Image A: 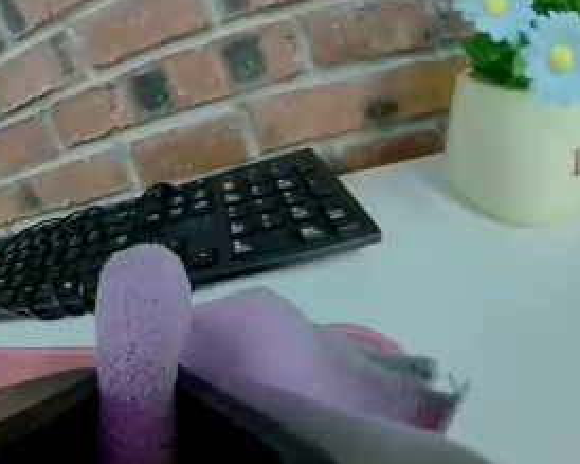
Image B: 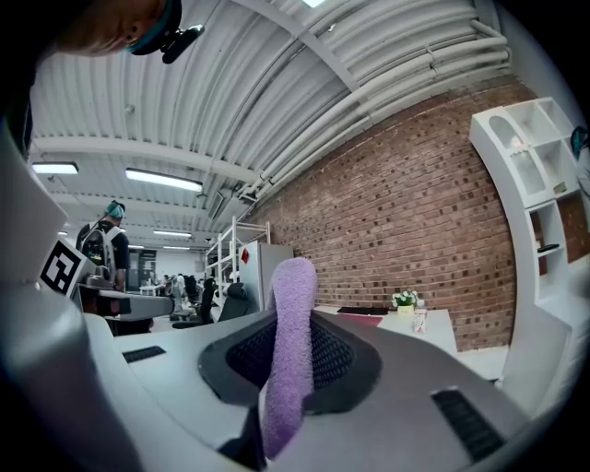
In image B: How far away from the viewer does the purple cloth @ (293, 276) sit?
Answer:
Approx. 10.2 centimetres
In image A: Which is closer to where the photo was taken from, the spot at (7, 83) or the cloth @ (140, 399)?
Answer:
The cloth @ (140, 399)
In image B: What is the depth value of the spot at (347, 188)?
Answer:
Approx. 137.9 centimetres
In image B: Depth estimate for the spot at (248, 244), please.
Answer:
Approx. 156.3 centimetres
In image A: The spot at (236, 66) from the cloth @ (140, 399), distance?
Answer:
Approx. 25.2 centimetres
